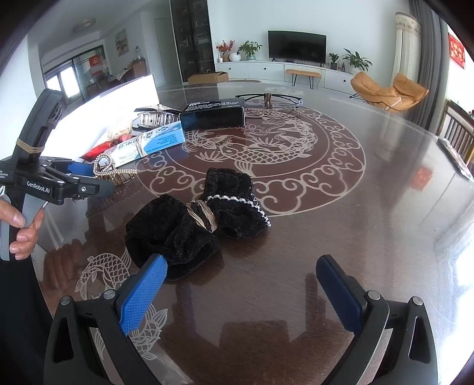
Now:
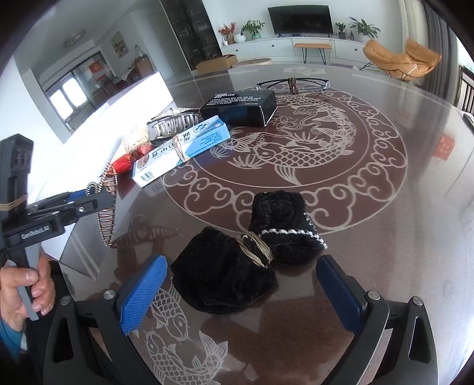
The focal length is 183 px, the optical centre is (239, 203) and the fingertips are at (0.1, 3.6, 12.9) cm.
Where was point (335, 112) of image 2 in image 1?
[301, 125]
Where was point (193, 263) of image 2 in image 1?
[144, 221]
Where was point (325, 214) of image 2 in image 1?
[274, 201]
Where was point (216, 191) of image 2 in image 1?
[180, 177]
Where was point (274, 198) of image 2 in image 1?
[222, 171]
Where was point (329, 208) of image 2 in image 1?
[278, 196]
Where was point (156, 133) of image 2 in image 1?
[139, 120]
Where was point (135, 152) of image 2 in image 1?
[116, 141]
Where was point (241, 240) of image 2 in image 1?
[189, 205]
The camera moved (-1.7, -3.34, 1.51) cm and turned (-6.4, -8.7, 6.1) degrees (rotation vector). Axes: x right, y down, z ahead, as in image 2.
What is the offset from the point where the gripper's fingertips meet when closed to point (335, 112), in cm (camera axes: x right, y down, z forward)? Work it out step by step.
Same point in image 1: (301, 125)
Lens distortion: too large to triangulate
Depth by eye ≈ 21.5 cm
Right of the camera ≈ 13.9 cm
Down from the camera ≈ -13.2 cm
Offset = (right, down, depth) − fingertips = (13.9, -13.2, 21.5) − (0.1, 3.6, 12.9) = (13.8, -16.8, 8.6) cm
Between the fingers? no
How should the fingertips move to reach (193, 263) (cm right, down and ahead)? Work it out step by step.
Same point in image 1: (144, 221)
Lens distortion: large, but it mostly cancels out here
Corrected for the turn = (144, 221) rotated by (6.4, 8.7, -6.1) degrees = (179, 208)
Shift in y = 208 − 263 = -55 px
Pixels from centre = 208 − 203 = 5 px
Depth = (focal length × move down − pixels from centre × move ahead) / shift = (183 × (-3.34) − 5 × 1.51) / (-55) = (-611.22 − 7.55) / (-55) = -618.77 / (-55) = 11.3 cm
Right of the camera ≈ -3.1 cm
Down from the camera ≈ 4.0 cm
Offset = (right, down, depth) − fingertips = (-3.1, 4.0, 11.3) − (0.1, 3.6, 12.9) = (-3.2, 0.4, -1.6) cm
Between the fingers? maybe
